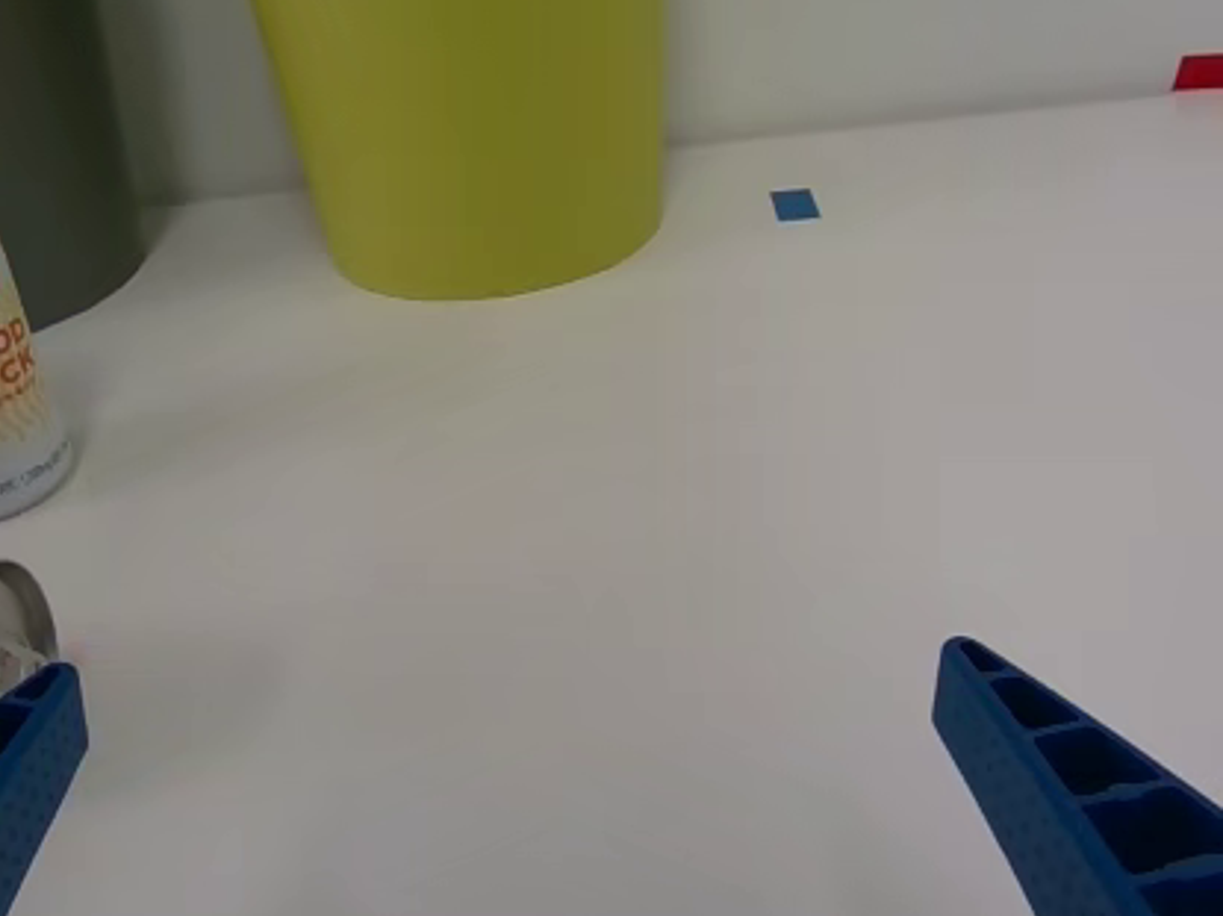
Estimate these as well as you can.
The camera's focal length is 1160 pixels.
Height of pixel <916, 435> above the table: 0.0 centimetres
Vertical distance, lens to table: 20.4 centimetres
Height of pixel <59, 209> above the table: 4.8 centimetres
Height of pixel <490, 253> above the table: 2.1 centimetres
